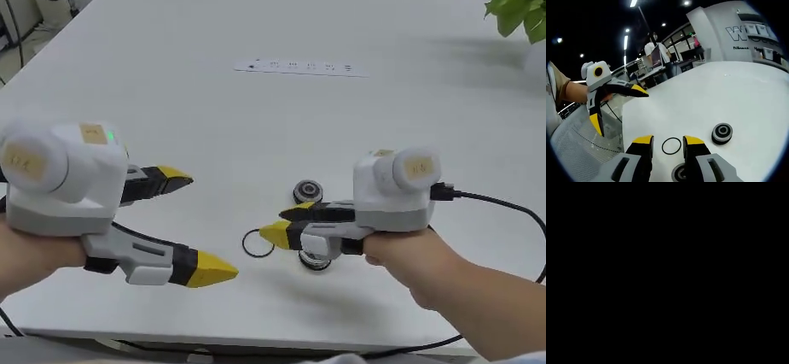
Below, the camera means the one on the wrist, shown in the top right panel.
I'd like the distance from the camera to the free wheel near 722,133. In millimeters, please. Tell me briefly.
In this image, the depth of the free wheel near 722,133 is roughly 107 millimeters.
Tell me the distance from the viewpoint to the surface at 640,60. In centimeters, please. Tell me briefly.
Along the camera's viewing axis, the surface at 640,60 is 411.8 centimeters out.
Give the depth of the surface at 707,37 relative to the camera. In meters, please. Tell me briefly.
Measured from the camera, the surface at 707,37 is 1.508 meters away.
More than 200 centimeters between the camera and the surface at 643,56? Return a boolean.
true
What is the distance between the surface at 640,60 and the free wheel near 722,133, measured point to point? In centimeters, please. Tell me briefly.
distance from the surface at 640,60 to the free wheel near 722,133 is roughly 485.4 centimeters
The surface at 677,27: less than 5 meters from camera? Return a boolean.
true
